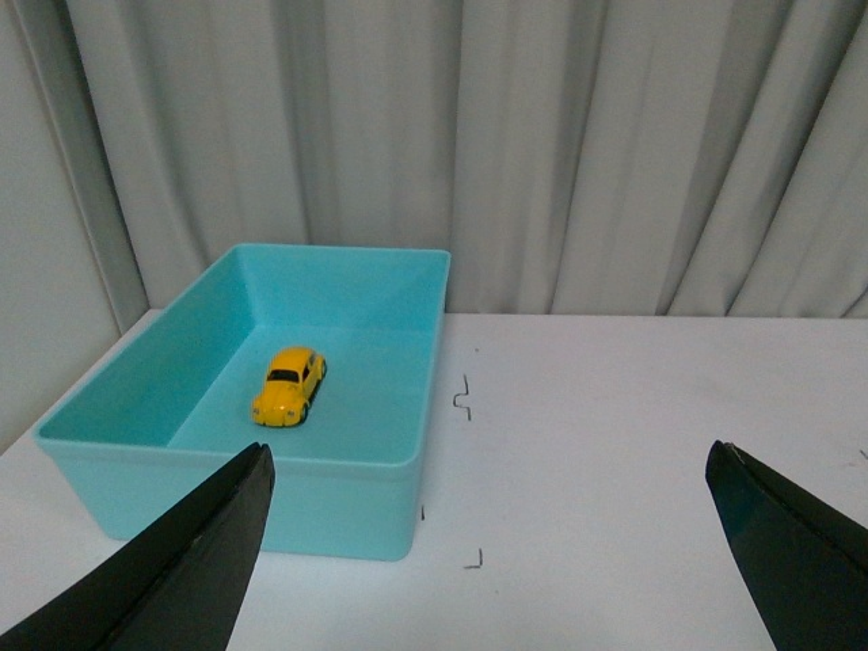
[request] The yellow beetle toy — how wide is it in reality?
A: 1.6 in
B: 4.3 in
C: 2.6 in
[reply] A
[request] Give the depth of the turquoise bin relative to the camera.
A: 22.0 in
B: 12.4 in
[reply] B
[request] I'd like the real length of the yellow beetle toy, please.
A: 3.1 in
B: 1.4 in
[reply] A
